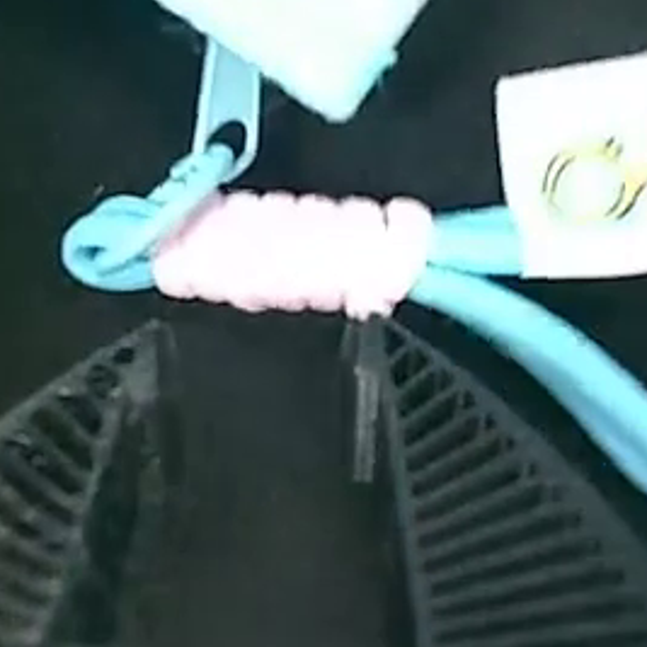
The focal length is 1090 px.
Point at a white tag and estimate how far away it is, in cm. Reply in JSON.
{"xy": [616, 163], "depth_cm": 14.7}
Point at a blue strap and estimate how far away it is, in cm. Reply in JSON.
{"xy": [621, 418], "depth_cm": 14.4}
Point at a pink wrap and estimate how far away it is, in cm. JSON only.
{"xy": [284, 253], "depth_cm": 14.3}
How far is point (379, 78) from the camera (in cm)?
15.0
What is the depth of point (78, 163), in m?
0.156
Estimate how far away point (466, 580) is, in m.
0.094
